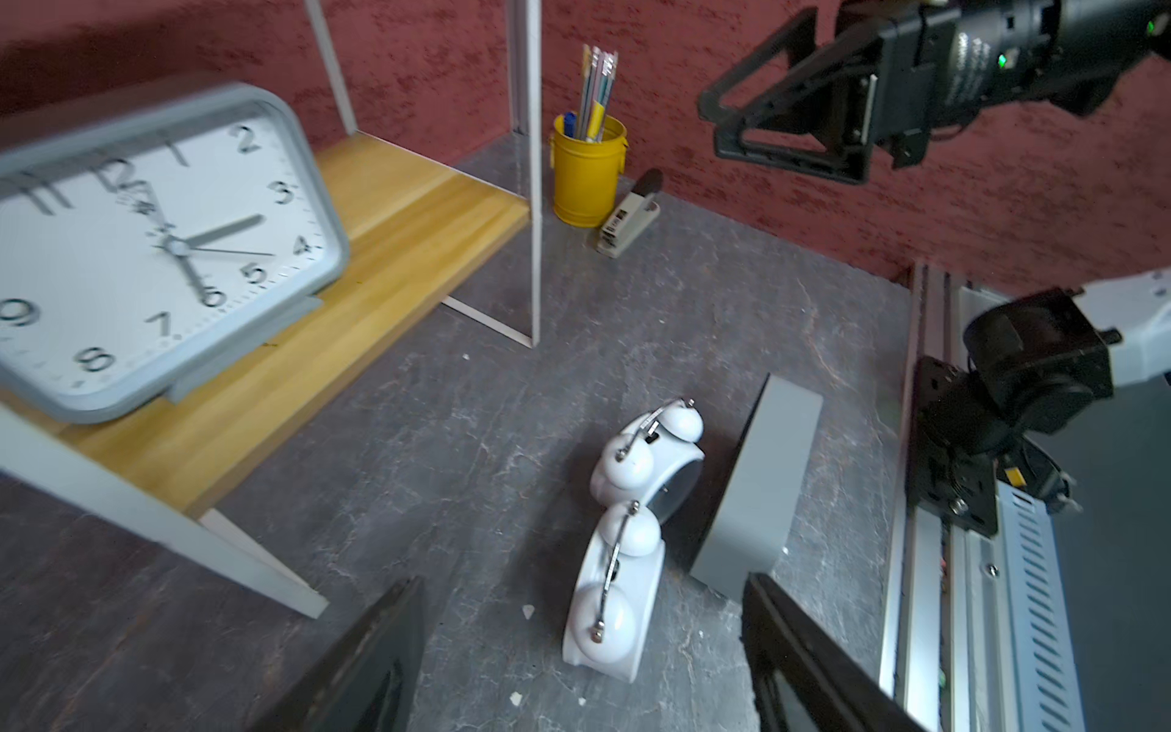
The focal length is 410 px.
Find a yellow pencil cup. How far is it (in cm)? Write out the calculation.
Position in the image: (587, 166)
Endpoints: (554, 171), (622, 172)
Apparent size = sqrt((622 - 554)^2 + (172 - 171)^2) = 68 px
Real size ≈ 9.6 cm
Distance from the camera = focal length * real size / apparent size = 410 * 9.6 / 68 = 57.9 cm
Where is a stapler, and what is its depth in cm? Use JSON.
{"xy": [636, 211], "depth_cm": 57.8}
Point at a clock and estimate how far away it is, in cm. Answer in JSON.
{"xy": [172, 237], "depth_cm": 18.8}
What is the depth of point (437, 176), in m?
0.351
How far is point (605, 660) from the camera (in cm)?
21.5
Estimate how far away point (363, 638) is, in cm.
7.4
